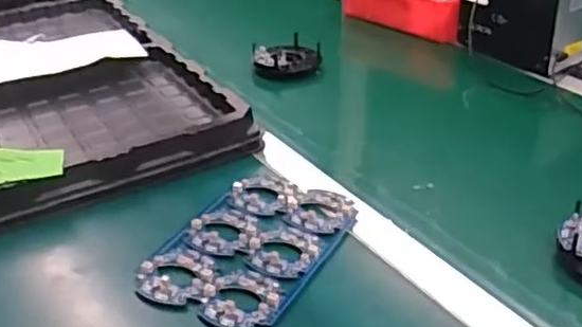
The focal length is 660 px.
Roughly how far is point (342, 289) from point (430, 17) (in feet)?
2.078

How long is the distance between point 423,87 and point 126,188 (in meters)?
0.633

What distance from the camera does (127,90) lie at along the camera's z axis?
2.907 ft

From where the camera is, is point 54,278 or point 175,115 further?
point 175,115

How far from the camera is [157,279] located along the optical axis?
0.573 metres

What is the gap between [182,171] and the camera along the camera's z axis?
2.382ft

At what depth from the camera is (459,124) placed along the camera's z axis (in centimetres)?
112.9

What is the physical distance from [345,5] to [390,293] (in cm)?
74.1

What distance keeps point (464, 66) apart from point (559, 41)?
0.157 meters

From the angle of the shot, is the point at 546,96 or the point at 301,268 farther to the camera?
the point at 546,96

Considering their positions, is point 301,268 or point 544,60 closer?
point 301,268

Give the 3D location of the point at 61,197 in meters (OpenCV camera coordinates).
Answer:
(-0.223, 0.033, 0.665)

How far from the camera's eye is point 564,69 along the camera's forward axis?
90.2 centimetres

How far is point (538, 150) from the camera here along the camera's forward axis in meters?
1.000

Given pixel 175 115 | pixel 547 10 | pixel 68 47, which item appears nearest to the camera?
pixel 175 115

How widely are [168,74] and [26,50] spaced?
0.793 ft

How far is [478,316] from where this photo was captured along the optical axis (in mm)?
533

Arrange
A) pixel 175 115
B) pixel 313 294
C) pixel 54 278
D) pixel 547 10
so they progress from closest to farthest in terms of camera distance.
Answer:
pixel 313 294 < pixel 54 278 < pixel 175 115 < pixel 547 10

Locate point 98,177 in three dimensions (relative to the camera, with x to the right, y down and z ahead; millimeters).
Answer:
(-193, 13, 683)

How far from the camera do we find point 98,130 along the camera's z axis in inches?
31.09

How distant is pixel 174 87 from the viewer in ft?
2.901

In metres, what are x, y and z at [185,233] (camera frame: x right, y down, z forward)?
(-0.098, 0.065, 0.633)

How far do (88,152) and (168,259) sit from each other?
0.205m
